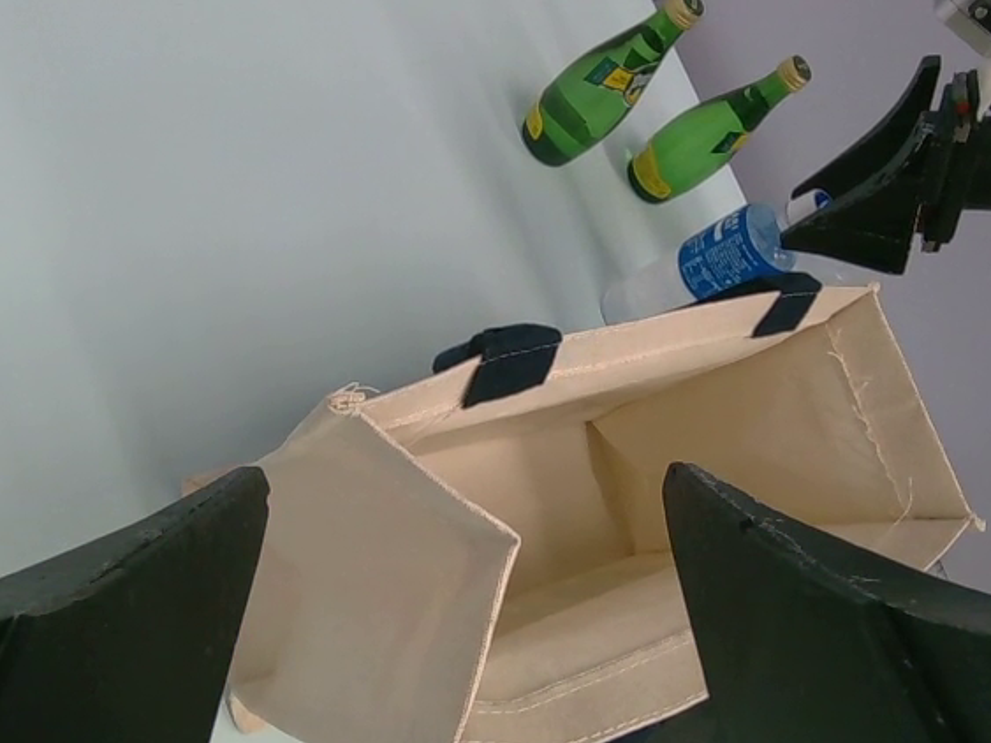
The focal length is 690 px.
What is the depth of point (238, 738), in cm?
38.7
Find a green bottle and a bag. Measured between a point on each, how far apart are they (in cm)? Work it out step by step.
Green bottle: at (599, 87), depth ≈ 57.2 cm
Bag: at (467, 588), depth ≈ 22.3 cm
Gap across the image ≈ 33.8 cm
Depth gap = 57.2 − 22.3 = 34.9 cm
Total distance = √(gap across the image² + depth gap²) = √(33.8² + 34.9²) = 48.6 cm
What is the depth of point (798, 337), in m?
0.416
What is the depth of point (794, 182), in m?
0.824
